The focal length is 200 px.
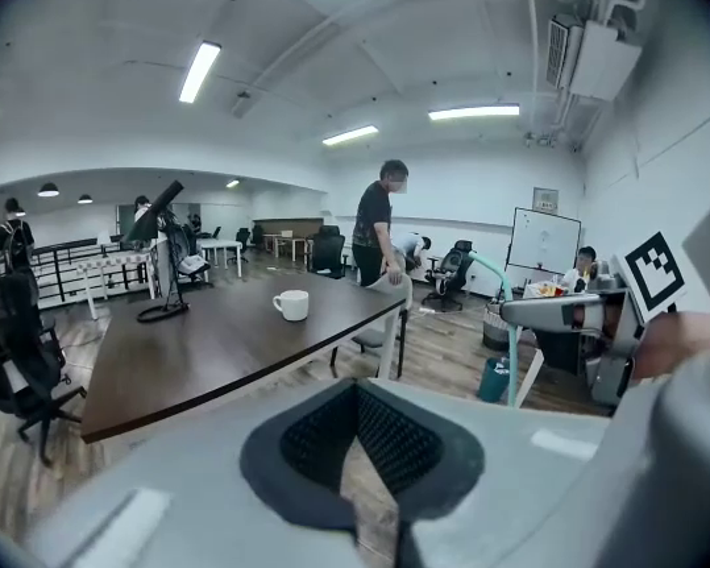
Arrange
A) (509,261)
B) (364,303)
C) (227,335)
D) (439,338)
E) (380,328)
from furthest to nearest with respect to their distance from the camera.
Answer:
(509,261), (439,338), (380,328), (364,303), (227,335)

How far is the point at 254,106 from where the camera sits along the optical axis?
2719mm

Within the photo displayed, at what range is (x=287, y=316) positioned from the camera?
2.181 ft

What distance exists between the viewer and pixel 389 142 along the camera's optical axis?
3808 mm

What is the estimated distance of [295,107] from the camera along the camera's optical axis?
2.860 m

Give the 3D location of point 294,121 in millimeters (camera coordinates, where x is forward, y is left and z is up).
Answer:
(3328, 1248, 3358)

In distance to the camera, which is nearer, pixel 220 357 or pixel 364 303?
pixel 220 357

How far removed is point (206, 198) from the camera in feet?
14.877

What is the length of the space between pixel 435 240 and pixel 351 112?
298.8cm

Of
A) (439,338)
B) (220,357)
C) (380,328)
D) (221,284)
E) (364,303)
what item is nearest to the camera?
(220,357)

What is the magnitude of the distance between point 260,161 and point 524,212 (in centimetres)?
502.4

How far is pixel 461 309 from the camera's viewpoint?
2.930 metres

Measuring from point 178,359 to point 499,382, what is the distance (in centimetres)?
167.7

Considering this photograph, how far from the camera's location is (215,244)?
3.365m

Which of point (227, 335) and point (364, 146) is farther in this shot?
point (364, 146)

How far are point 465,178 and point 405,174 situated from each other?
8.623ft

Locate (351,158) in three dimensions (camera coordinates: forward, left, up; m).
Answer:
(4.537, 0.094, 3.178)

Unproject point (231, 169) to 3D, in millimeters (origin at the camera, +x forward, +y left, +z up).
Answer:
(3206, 2436, 2255)

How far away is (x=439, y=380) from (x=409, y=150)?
4.274m

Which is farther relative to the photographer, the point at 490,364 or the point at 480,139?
the point at 480,139

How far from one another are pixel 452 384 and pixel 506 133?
407.7 centimetres

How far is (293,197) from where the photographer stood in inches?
233.48

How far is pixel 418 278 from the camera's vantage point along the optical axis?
428.5cm
